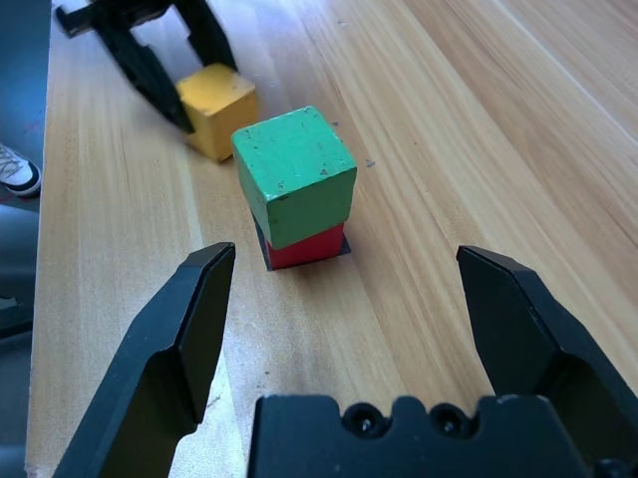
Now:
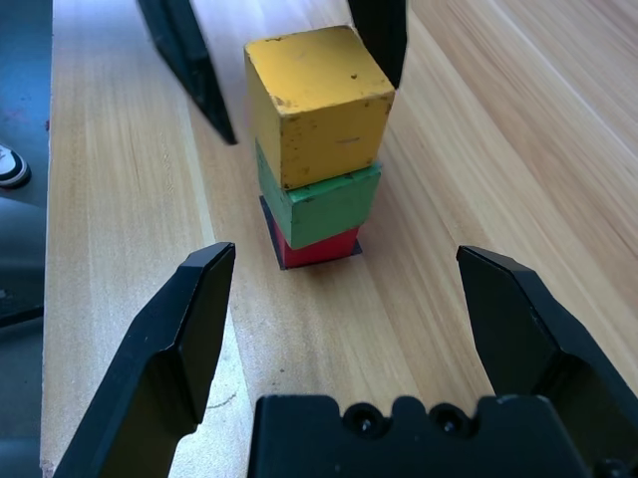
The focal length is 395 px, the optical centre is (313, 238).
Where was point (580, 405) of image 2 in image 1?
on the gripper
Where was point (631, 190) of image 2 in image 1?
[635, 182]
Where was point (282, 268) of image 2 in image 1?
[269, 269]
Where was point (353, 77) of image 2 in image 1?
moved
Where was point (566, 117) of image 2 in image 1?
[566, 108]
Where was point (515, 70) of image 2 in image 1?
[513, 62]
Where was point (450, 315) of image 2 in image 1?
[441, 314]
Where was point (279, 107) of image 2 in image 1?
moved
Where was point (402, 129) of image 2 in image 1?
[394, 127]
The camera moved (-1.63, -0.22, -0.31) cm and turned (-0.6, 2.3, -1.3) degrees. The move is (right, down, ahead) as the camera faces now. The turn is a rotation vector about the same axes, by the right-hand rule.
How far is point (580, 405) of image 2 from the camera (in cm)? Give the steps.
Match in image 1: it moves with the camera, so can't triangulate
Depth ≈ 7.8 cm
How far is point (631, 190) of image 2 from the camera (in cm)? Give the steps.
Match in image 1: (635, 182)
Lens distortion: small
With the camera's turn undone = (635, 182) rotated by (0.6, -2.3, 1.3) degrees = (611, 187)
Disparity in x = 611 - 631 = -20 px
Pixels from centre = 611 - 313 = 298 px
Depth = (focal length * move right - pixels from centre * move ahead) / disparity = (395 * (-1.63) - 298 * (-0.31)) / (-20) = (-643.85 - (-92.38)) / (-20) = -551.47 / (-20) = 27.6 cm
